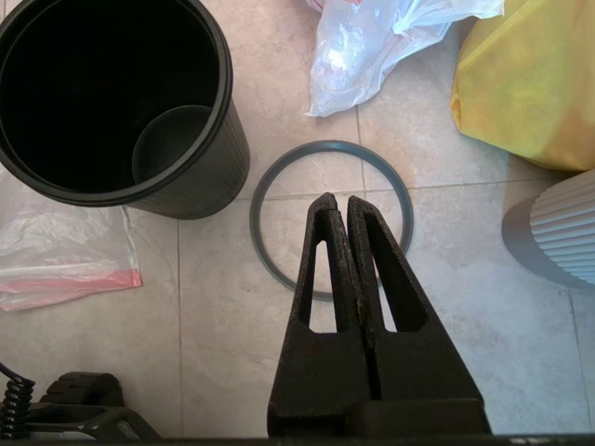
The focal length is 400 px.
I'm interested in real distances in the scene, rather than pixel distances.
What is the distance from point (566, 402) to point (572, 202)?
1.115 feet

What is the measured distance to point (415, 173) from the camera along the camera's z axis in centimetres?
63.3

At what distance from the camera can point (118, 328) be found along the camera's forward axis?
2.075ft

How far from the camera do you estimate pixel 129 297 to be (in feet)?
2.09

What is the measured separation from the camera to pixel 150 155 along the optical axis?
26.13 inches

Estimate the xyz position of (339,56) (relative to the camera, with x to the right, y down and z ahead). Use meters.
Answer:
(0.063, -0.250, 0.587)

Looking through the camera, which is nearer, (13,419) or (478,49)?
(13,419)

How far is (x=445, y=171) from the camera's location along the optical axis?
2.068 ft

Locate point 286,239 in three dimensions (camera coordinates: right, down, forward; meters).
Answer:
(-0.016, 0.026, 0.639)

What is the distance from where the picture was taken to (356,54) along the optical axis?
0.58 metres

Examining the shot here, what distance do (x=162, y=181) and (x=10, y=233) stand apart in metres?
0.35

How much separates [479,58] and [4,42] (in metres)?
0.58

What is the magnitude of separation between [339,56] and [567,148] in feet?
1.10

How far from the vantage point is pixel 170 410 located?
61.4 cm

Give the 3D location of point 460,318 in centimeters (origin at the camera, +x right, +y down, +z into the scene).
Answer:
(25.5, 14.8, 60.0)

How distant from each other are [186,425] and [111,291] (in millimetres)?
242

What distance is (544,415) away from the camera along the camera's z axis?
569 millimetres

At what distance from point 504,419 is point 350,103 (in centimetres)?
53.8

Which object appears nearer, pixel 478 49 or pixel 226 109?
pixel 226 109

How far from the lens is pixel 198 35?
0.46 m
